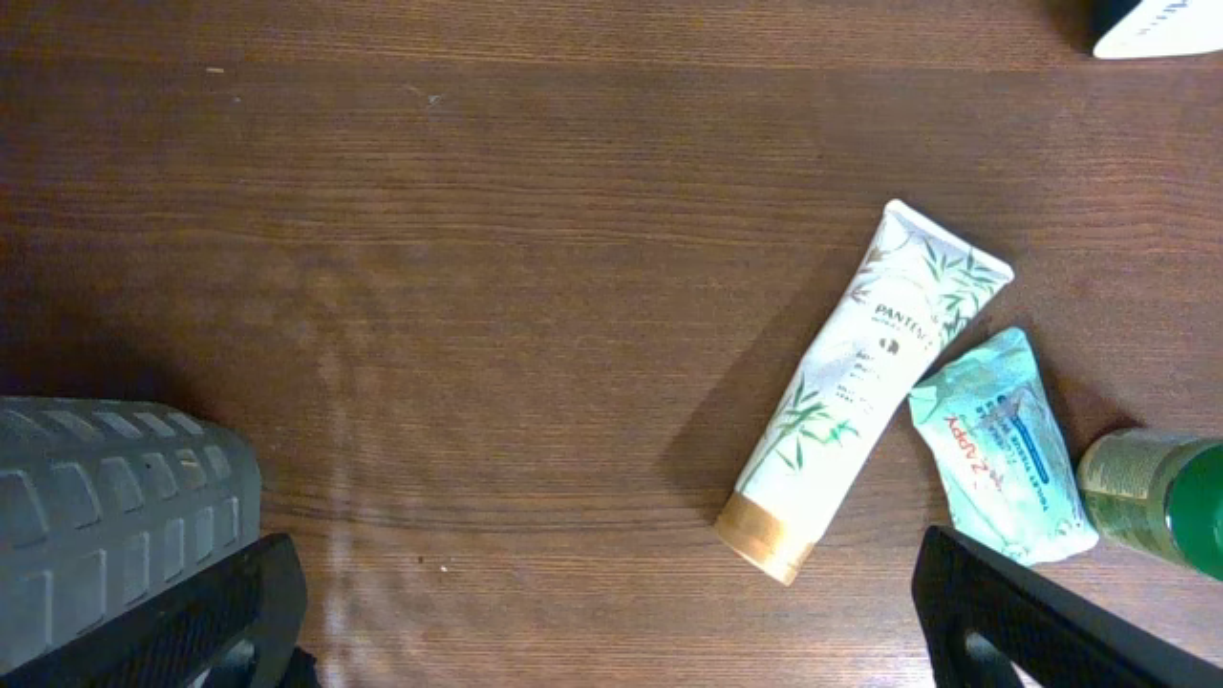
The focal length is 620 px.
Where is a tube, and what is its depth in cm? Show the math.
Pixel: (927, 279)
Opposite edges: (757, 566), (953, 235)
Apparent size = sqrt((953 - 757)**2 + (566 - 235)**2) = 385 px
True size ~ 21.2 cm
Depth = focal length * true size / apparent size = 620 * 21.2 / 385 = 34.1 cm
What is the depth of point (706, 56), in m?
0.360
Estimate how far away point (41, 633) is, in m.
0.183
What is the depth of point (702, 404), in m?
0.354
